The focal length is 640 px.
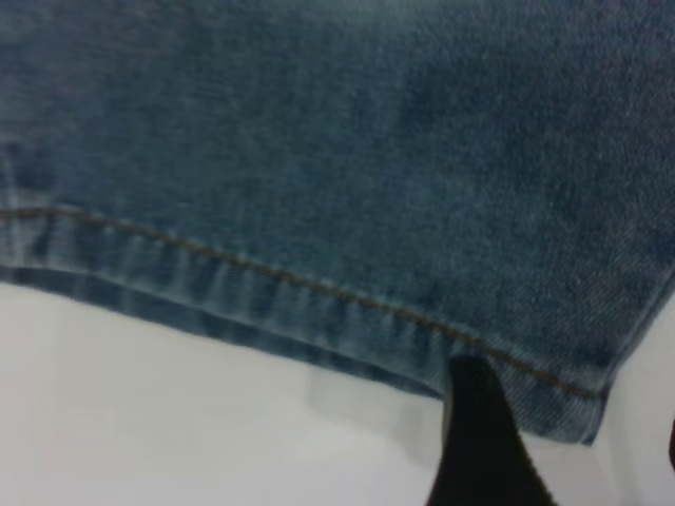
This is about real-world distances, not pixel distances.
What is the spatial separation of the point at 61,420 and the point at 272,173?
10.5 cm

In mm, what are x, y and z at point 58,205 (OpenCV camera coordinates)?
(-79, -15, 180)

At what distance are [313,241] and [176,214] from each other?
0.128 feet

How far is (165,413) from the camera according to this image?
0.198m

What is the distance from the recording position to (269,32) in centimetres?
16.0

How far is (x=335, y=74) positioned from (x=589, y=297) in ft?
0.283

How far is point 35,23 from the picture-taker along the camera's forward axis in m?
0.165

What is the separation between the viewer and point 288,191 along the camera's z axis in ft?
0.570

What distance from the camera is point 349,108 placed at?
6.47 inches

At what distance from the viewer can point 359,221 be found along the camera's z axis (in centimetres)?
17.3

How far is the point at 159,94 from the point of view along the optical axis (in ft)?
0.555

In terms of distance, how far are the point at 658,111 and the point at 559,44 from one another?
29 millimetres

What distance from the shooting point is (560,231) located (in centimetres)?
16.6

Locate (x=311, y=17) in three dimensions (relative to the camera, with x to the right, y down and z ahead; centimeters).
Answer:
(-0.8, -5.9, 15.8)

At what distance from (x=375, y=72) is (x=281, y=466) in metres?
0.118

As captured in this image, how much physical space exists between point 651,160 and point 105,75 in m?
0.139

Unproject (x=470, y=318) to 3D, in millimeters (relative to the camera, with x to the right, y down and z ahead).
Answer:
(34, 16, 173)

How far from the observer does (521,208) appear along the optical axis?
0.549 feet
